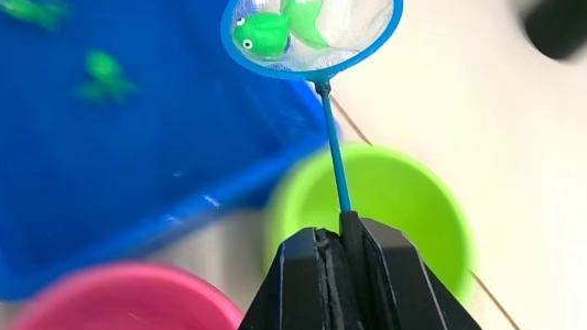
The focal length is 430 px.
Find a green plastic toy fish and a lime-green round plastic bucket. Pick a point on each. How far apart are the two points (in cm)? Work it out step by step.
Green plastic toy fish: at (262, 33), depth ≈ 18.1 cm
Lime-green round plastic bucket: at (394, 193), depth ≈ 27.0 cm
Offset across the image ≈ 9.8 cm
Depth offset = 27.0 - 18.1 = 8.9 cm
Total distance = √(offset across the image² + depth offset²) = √(9.8² + 8.9²) = 13.2 cm
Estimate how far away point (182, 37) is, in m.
0.319
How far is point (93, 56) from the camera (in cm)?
29.6
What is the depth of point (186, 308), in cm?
21.7
